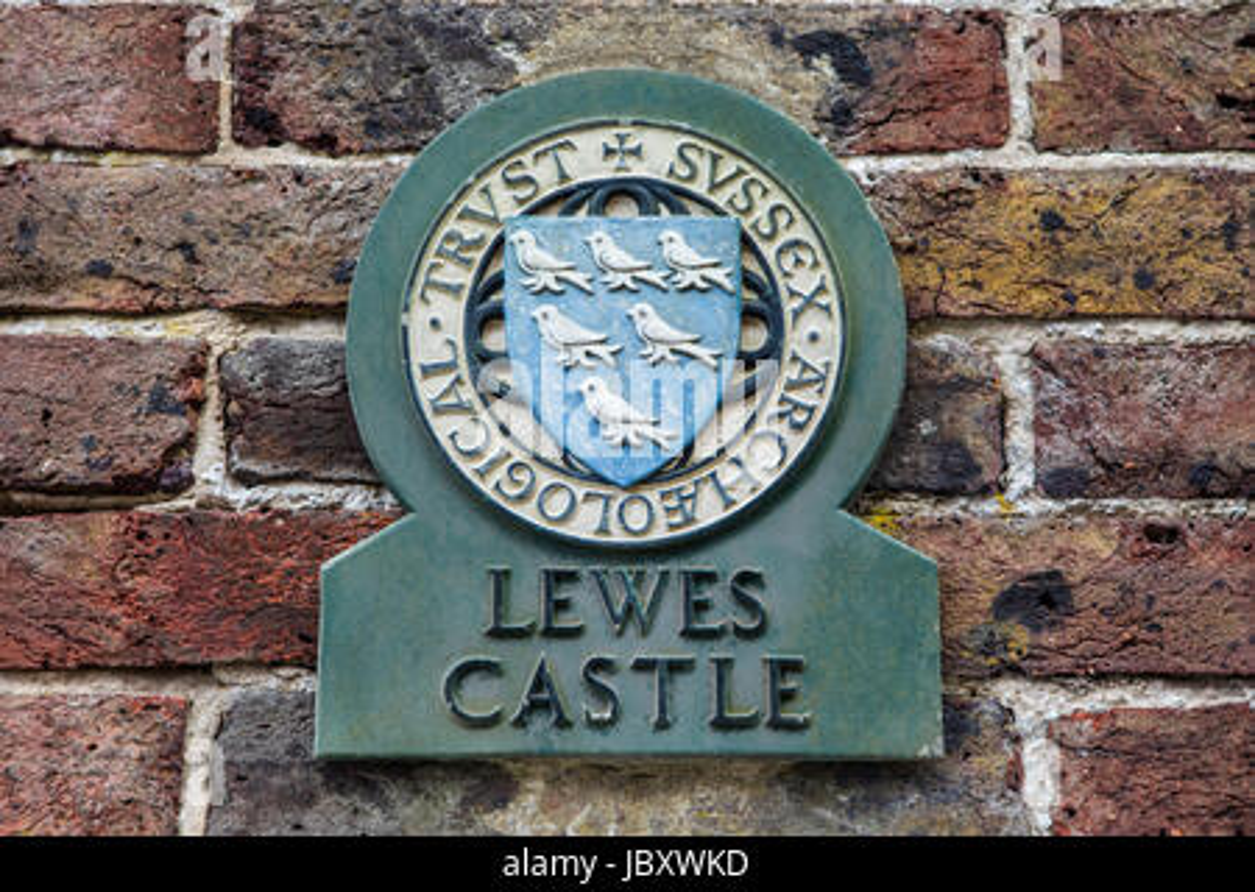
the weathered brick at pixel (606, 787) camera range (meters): 0.64
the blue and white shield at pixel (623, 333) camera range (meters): 0.65
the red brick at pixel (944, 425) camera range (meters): 0.66
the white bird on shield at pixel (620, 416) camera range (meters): 0.64
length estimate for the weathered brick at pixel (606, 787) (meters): 0.24
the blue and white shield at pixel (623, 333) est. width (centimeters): 7
